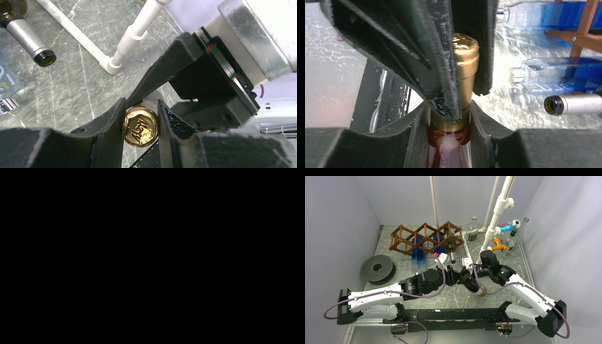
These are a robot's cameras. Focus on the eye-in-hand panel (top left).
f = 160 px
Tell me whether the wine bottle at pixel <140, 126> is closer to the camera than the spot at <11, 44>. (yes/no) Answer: yes
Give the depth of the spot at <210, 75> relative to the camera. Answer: 12.5 cm
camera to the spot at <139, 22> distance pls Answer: 26.3 cm
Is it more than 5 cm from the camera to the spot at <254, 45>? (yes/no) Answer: yes
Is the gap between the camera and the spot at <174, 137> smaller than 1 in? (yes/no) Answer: no
